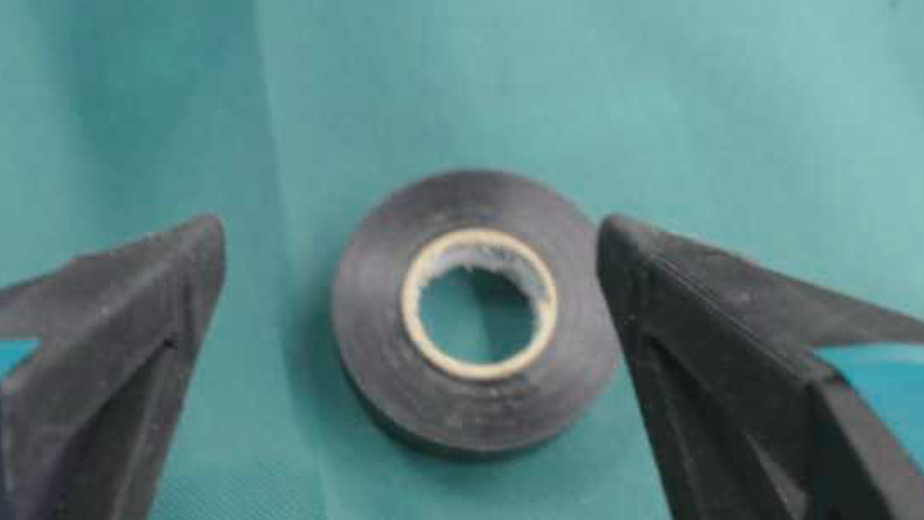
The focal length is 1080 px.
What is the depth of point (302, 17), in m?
0.297
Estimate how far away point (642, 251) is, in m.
0.141
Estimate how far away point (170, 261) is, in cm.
13.9
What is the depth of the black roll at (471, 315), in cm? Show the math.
Real span ≈ 7.0 cm
Edge pixels: (445, 174), (497, 453)
Span in the image = √((497 − 445)² + (453 − 174)²) = 284 px
Depth = focal length × real span / span in the image = 1080 × 7.0 / 284 = 26.6 cm
